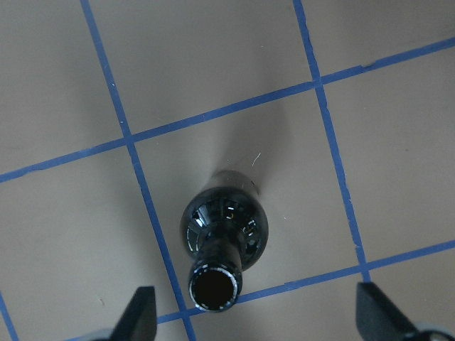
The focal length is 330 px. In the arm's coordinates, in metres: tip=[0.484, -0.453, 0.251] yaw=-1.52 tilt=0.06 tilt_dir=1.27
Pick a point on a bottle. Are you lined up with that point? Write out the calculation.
Bottle: at (223, 225)
Where the gripper would land: (252, 239)
Gap right in the image ≈ -0.021 m
Gap up in the image ≈ 0.013 m
Image right, in the arm's axes = (cos(yaw), sin(yaw)) = (cos(-1.52), sin(-1.52)) = (0.051, -0.999)
Image up, in the arm's axes = (-sin(yaw), cos(yaw)) = (0.999, 0.051)
Move = gap right × image right + gap up × image up = -0.021 × (0.051, -0.999) + 0.013 × (0.999, 0.051) = (0.012, 0.022) m
Target = tip + move = (0.484, -0.453) + (0.012, 0.022) = (0.496, -0.431) m
Distance to move = √(0.012² + 0.022²) = 0.025 m
Lined up (within 0.02 m)? 0.025 ≥ 0.02, so no
